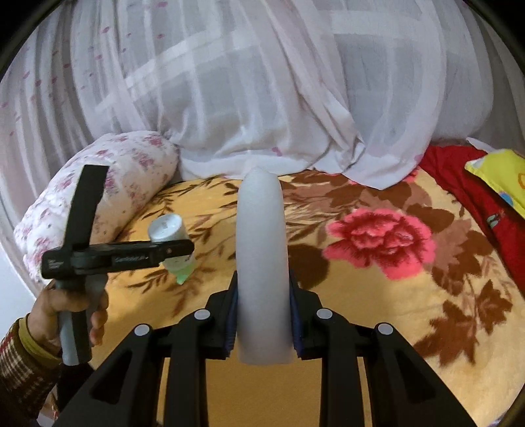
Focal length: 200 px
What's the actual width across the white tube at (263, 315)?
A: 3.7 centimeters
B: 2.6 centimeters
B
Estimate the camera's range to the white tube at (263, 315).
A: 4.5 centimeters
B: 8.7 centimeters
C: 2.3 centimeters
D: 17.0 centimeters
B
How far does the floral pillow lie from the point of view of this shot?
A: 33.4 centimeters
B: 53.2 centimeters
B
